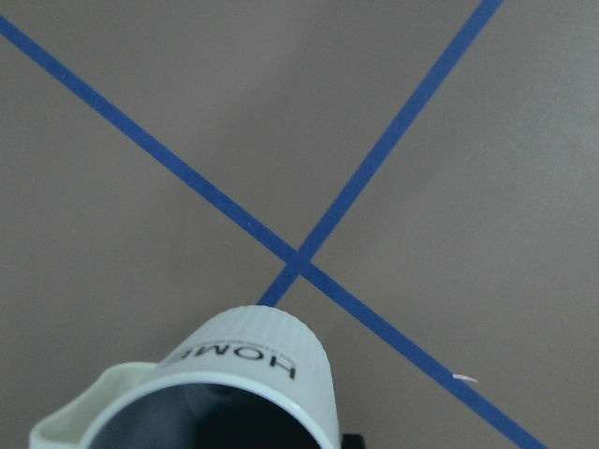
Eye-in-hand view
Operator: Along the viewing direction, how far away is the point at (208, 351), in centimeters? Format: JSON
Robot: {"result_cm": 14.3}
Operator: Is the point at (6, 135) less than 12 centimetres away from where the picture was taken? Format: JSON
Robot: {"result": false}
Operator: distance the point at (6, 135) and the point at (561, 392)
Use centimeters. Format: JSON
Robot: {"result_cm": 38.3}
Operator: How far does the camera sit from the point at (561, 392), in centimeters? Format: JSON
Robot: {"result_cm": 25.2}
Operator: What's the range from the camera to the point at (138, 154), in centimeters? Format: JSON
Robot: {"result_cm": 27.7}
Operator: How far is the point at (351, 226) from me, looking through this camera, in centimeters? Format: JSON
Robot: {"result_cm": 26.3}
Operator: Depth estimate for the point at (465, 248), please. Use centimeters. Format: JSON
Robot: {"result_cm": 25.7}
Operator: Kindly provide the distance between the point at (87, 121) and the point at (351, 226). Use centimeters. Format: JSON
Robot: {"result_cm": 18.3}
